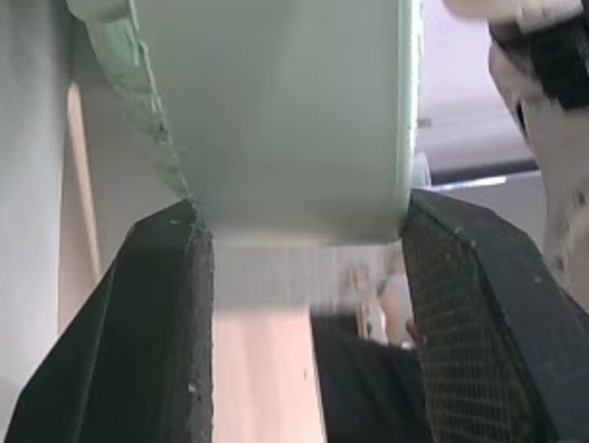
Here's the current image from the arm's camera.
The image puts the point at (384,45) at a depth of 0.073 m.
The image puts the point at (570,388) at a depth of 0.062 m.
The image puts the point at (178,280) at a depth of 0.073 m.
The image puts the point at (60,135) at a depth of 0.163 m.
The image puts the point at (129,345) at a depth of 0.067 m.
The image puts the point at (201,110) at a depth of 0.078 m.
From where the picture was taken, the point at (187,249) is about 0.077 m away.
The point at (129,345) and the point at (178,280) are 0.008 m apart.
